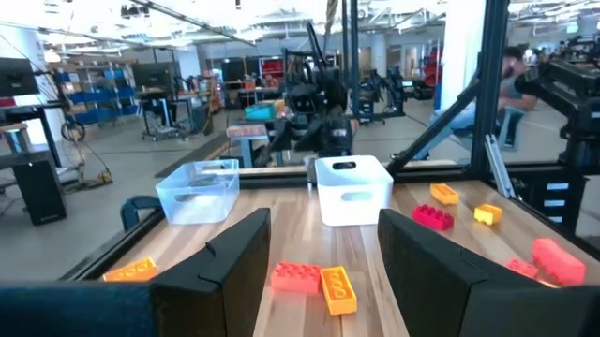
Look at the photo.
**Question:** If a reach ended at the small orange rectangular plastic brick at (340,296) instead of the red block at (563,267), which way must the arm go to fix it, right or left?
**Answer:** right

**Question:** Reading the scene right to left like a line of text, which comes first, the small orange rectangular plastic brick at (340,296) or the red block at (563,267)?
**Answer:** the red block

